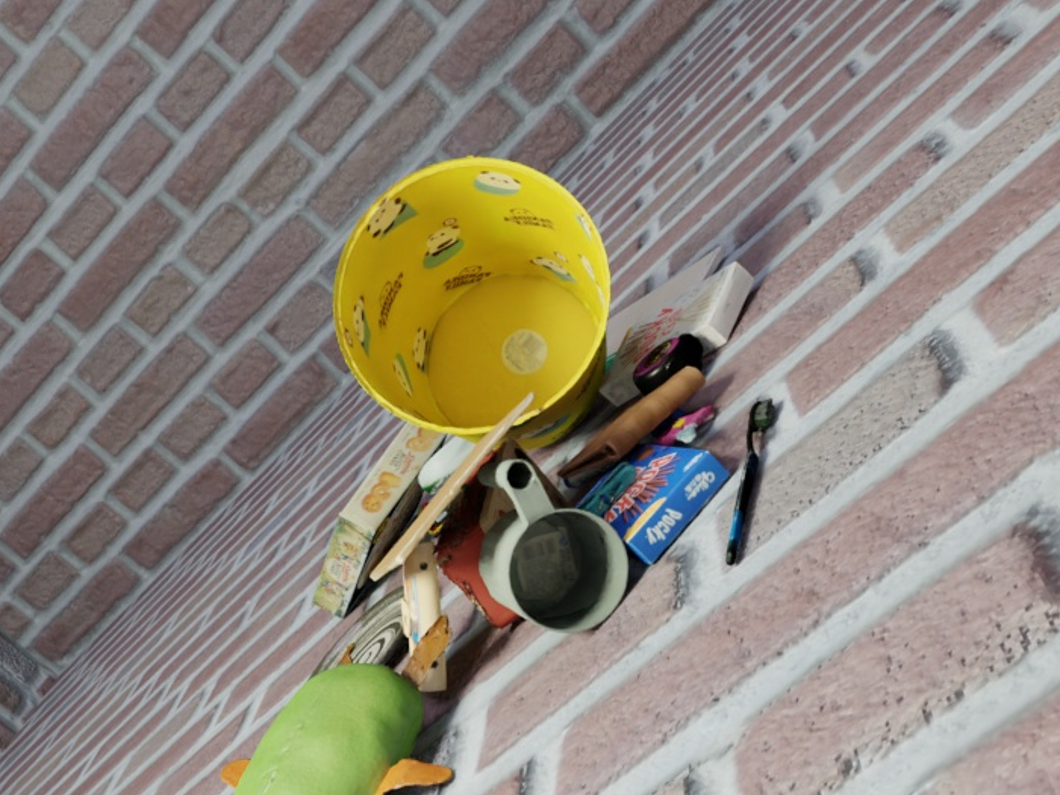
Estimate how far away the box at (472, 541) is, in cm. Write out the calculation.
Edges: (552, 481), (461, 592)
Physical size ≈ 11.4 cm
Size in pixels = √((552 − 461)² + (592 − 481)²) = 144 px
Focal length ≈ 1390 px
Depth = focal length × physical size / size in pixels = 1390 × 11.4 / 144 = 110.0 cm
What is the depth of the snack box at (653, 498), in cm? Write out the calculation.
Edges: (716, 457), (630, 554)
Physical size ≈ 9.4 cm
Size in pixels = √((716 − 630)² + (554 − 457)²) = 130 px
Depth = focal length × physical size / size in pixels = 1390 × 9.4 / 130 = 100.5 cm
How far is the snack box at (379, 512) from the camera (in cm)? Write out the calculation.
Edges: (429, 430), (316, 606)
Physical size ≈ 22.9 cm
Size in pixels = √((429 − 316)² + (606 − 430)²) = 209 px
Depth = focal length × physical size / size in pixels = 1390 × 22.9 / 209 = 152.3 cm
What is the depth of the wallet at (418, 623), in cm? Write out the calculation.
Edges: (417, 546), (429, 694)
Physical size ≈ 11.8 cm
Size in pixels = √((429 − 417)² + (694 − 546)²) = 148 px
Depth = focal length × physical size / size in pixels = 1390 × 11.8 / 148 = 110.8 cm
